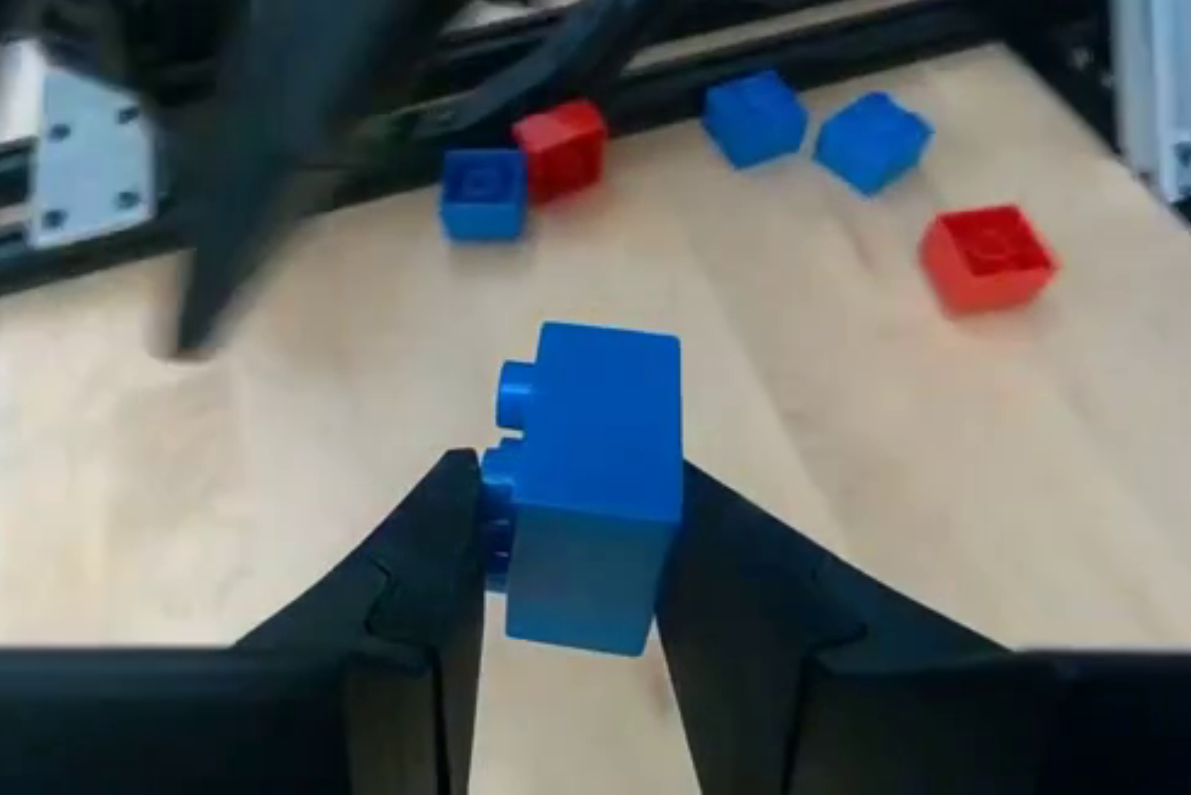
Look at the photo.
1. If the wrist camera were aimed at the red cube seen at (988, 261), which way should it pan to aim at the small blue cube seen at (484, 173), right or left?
left
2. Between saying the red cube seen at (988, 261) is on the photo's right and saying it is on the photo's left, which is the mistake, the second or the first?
the second
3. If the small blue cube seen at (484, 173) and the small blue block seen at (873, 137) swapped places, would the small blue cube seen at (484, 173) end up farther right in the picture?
yes
